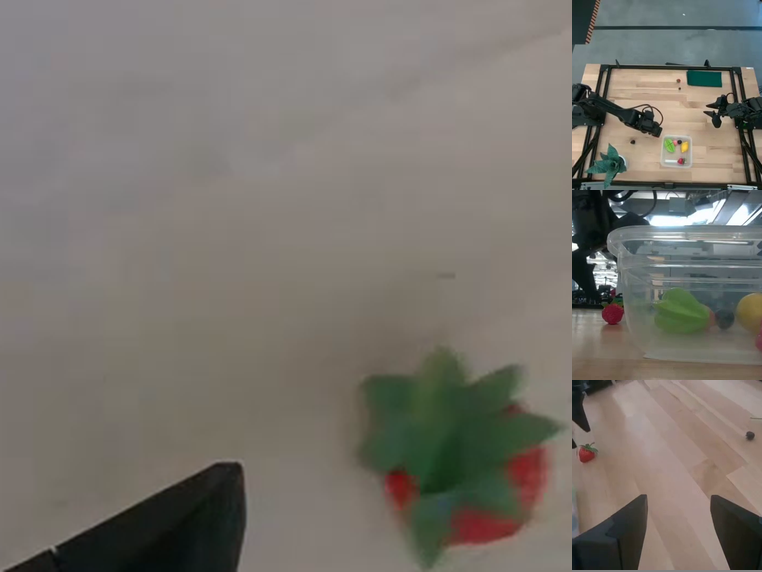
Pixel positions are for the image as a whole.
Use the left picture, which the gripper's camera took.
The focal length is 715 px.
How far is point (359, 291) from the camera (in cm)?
14.8
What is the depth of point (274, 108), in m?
0.137
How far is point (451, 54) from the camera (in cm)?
14.5
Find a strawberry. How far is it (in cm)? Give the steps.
Location: (456, 461)
Opposite edges: (419, 368), (512, 531)
Apparent size = √((512 − 419)² + (531 − 368)²) = 188 px
True size ≈ 3.9 cm
Depth = focal length × true size / apparent size = 715 × 3.9 / 188 = 14.8 cm
